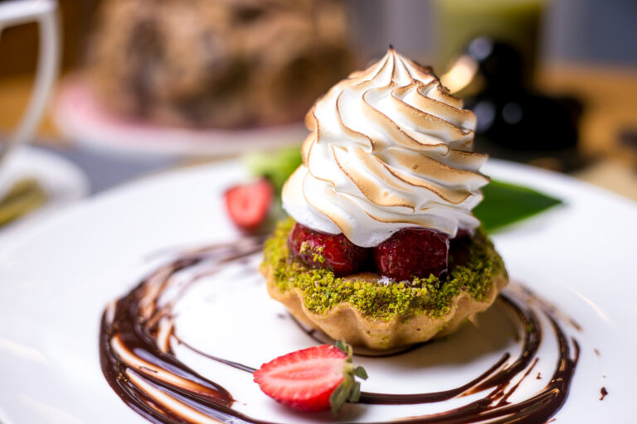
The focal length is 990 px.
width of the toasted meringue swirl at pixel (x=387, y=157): 6.9 centimeters
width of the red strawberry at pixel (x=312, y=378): 1.9 centimeters
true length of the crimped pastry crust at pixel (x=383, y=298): 7.4 centimeters
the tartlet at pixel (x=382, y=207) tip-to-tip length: 9.7 centimeters
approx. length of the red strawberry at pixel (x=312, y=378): 3.3 centimeters
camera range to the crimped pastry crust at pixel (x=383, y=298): 31.8 centimeters
